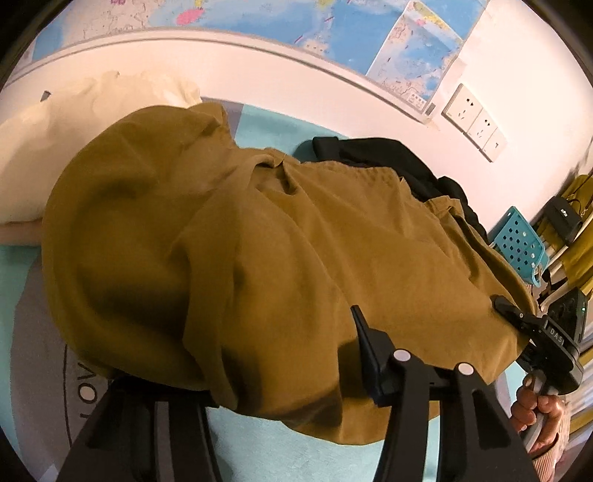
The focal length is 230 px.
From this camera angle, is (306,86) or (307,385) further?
(306,86)

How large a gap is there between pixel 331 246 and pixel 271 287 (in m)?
0.077

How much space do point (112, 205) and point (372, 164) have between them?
0.371 meters

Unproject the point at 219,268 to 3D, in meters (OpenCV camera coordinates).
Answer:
(-0.029, 0.006, 0.082)

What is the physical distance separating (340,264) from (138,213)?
0.123 metres

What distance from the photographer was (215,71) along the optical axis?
25.7 cm

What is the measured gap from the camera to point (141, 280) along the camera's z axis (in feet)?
0.245

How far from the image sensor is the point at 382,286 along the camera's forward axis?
0.152m

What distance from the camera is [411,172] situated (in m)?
0.391

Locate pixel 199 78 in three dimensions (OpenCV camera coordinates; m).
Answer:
(-0.154, -0.273, 0.259)

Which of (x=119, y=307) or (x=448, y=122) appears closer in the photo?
(x=119, y=307)

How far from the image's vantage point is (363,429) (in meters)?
0.085

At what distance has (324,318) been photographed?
3.30 inches

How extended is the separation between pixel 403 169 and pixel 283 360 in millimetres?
419

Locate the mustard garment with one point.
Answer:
[297, 240]

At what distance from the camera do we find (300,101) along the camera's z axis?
12.73 inches

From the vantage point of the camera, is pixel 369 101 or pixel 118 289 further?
pixel 369 101

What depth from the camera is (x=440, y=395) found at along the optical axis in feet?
0.200
